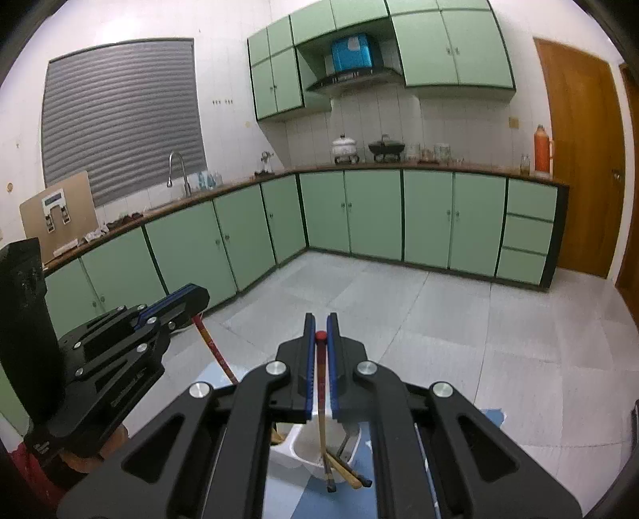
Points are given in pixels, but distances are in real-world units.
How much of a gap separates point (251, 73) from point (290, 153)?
42.47 inches

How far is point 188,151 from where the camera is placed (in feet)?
5.577

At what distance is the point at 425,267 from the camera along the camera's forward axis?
1.744 meters

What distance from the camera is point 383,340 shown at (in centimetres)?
118.8

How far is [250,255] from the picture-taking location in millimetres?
1764

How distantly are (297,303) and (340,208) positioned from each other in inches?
33.43

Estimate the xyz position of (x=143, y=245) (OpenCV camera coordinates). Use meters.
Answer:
(-1.006, -0.091, 1.131)

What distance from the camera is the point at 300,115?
2.205 metres

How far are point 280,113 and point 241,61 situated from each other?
829mm

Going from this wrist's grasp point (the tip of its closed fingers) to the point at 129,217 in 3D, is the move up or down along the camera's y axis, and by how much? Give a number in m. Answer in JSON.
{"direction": "up", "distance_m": 0.299}

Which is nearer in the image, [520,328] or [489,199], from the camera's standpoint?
[520,328]

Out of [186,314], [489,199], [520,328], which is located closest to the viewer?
[186,314]

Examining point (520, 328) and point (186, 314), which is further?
point (520, 328)

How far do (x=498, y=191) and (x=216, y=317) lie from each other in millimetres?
2012

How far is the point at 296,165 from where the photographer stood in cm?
265.9

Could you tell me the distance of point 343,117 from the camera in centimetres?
208.8

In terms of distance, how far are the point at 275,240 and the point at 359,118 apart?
4.541ft

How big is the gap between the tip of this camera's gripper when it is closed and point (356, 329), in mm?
1232

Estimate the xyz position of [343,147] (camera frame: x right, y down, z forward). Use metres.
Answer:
(0.192, -0.957, 1.902)

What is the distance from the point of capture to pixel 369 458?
282mm

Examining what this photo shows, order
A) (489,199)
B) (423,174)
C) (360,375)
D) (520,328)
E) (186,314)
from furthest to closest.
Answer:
1. (423,174)
2. (489,199)
3. (520,328)
4. (186,314)
5. (360,375)

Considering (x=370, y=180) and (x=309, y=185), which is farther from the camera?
(x=309, y=185)

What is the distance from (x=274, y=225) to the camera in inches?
76.23

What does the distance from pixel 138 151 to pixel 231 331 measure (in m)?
1.532

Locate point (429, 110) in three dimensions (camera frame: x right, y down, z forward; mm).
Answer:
(907, -1259, 1615)

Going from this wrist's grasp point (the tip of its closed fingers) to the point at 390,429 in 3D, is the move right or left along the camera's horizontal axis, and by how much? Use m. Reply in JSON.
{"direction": "right", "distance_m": 0.017}

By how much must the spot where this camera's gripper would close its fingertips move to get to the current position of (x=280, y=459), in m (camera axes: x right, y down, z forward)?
(-0.058, 0.248, 0.134)
